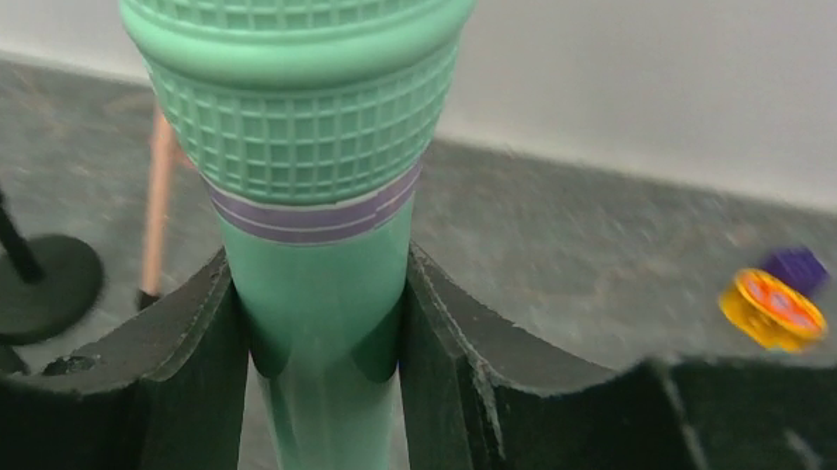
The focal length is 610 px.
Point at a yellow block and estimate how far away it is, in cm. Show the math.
Position in the image: (768, 309)
Endpoints: (755, 341), (791, 289)
Span in the image = sqrt((791 - 755)**2 + (341 - 289)**2) = 63 px
Actual span ~ 5.0 cm
Distance from the camera = focal length * actual span / span in the image = 610 * 5.0 / 63 = 48.4 cm
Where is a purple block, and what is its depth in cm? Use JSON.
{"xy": [794, 264], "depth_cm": 49.7}
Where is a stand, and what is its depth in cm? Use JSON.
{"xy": [37, 291], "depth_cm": 50.5}
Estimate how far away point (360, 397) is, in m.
0.123
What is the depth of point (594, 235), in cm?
57.1
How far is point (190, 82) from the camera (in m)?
0.068
